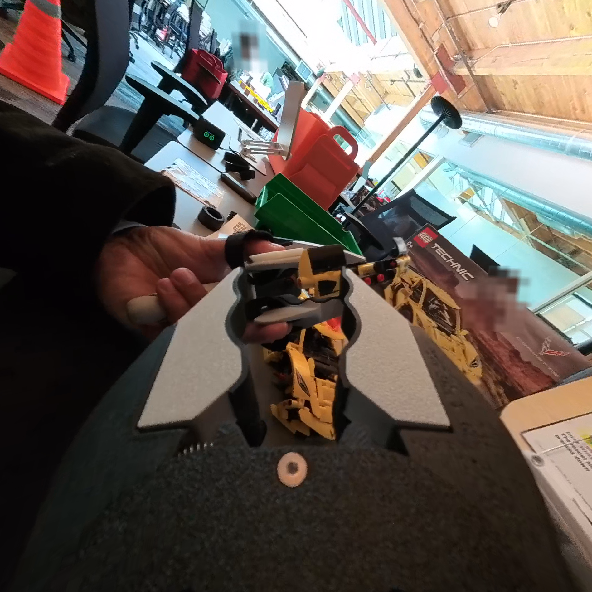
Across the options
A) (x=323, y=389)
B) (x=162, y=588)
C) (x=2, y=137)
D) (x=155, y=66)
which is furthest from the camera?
(x=155, y=66)

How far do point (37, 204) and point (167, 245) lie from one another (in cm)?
7.4

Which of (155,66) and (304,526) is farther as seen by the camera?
(155,66)

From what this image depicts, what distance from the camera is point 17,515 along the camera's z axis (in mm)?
115

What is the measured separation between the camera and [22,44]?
1447 millimetres

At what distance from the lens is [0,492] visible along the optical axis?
0.379ft

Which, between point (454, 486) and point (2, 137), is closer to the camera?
point (454, 486)

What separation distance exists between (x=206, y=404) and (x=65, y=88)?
2.684 meters

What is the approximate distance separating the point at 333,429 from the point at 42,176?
0.316 m

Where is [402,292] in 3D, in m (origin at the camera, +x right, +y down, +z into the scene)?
(0.247, -0.009, 0.581)

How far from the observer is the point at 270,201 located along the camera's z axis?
53.2 cm

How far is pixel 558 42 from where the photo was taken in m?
2.975

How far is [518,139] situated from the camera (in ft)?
11.187

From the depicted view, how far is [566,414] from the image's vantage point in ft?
1.127

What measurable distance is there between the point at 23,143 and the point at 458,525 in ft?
0.849

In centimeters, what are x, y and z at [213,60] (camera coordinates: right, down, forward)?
(-79.5, -226.8, 241.8)

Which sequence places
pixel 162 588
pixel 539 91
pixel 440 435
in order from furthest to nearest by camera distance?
pixel 539 91 > pixel 440 435 > pixel 162 588

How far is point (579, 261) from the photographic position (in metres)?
3.658

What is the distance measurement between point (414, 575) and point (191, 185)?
1.952 ft

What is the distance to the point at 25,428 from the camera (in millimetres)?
133

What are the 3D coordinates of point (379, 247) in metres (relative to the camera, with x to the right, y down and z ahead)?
(0.363, -0.212, 1.096)

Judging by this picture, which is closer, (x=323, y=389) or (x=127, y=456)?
(x=127, y=456)

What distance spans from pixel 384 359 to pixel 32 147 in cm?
23.3
